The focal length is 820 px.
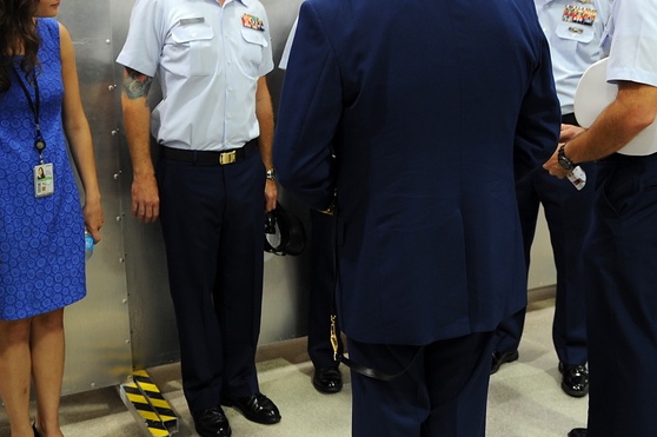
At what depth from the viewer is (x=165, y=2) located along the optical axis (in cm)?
309

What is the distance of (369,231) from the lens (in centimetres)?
183

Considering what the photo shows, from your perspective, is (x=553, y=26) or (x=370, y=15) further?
(x=553, y=26)

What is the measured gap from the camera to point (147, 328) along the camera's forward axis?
3.60 metres

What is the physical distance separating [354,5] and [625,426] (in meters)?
1.64

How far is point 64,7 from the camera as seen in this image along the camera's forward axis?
3.20 meters

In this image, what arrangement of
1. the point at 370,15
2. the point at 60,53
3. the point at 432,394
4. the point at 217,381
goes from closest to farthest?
the point at 370,15, the point at 432,394, the point at 60,53, the point at 217,381

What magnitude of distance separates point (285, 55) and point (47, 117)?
1.26 metres

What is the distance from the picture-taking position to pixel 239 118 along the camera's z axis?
3170 millimetres

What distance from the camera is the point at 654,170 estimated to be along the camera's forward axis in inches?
96.3

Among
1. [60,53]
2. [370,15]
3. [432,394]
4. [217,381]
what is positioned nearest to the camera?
[370,15]

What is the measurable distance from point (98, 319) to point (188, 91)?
3.51ft

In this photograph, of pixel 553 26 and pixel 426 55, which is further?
pixel 553 26

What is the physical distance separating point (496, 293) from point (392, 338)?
264 millimetres

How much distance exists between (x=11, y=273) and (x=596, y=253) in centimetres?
186

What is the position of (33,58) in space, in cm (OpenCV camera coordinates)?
(-94, -51, 259)

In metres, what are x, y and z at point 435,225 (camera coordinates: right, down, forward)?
(0.23, 0.01, 1.79)

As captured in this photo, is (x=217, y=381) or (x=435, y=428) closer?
(x=435, y=428)

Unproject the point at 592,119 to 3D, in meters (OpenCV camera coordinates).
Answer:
(0.80, -0.30, 2.49)

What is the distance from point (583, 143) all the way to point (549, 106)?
487mm

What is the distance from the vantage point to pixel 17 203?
2631 millimetres

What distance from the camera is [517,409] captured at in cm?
345

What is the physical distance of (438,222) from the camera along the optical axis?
1.79 meters
